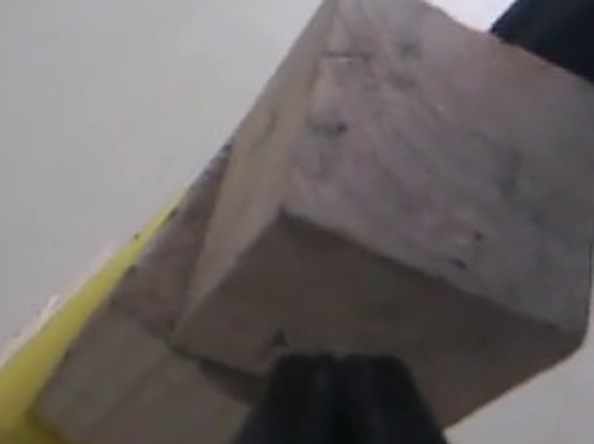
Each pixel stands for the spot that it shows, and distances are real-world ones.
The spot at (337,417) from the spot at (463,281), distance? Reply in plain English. Just about 26 mm.
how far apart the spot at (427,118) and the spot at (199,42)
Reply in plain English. Roughly 296 mm in a straight line.
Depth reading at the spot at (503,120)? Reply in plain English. The spot at (503,120) sits about 136 mm away.
